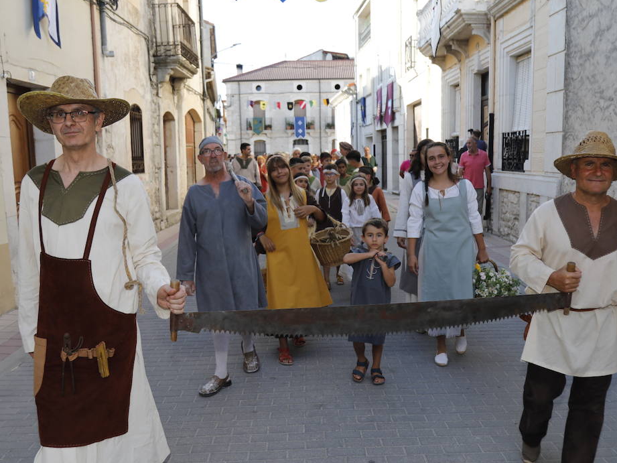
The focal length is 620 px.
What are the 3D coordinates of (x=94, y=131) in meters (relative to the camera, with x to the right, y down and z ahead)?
(-0.97, -0.45, 2.85)

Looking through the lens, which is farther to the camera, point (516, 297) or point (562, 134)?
point (562, 134)

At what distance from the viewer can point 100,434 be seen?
272 centimetres

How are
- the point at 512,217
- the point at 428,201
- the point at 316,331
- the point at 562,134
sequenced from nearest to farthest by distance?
the point at 316,331 → the point at 428,201 → the point at 562,134 → the point at 512,217

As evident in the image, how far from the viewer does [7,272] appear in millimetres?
7361

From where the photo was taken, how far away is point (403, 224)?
5.46m

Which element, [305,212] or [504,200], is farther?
[504,200]

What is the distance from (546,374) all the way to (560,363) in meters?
0.15

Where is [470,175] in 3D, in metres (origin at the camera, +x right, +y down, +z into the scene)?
(3.19, -1.09, 12.23)

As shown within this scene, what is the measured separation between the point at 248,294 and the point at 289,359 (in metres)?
0.86

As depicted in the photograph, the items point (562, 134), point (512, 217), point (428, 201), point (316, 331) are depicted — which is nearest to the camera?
point (316, 331)

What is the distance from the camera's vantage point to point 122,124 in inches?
487

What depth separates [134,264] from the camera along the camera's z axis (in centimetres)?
282

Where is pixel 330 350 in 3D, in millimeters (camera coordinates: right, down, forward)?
(207, 1110, 5794)

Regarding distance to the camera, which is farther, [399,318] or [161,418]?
[161,418]

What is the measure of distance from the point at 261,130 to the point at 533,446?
57.4 meters

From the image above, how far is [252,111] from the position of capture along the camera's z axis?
196 ft

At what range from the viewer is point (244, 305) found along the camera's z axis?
4.84 m

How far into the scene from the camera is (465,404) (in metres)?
4.42

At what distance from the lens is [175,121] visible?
17.6m

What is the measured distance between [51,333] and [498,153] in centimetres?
1158

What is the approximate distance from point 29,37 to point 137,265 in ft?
21.3

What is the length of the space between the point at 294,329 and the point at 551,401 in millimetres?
1583
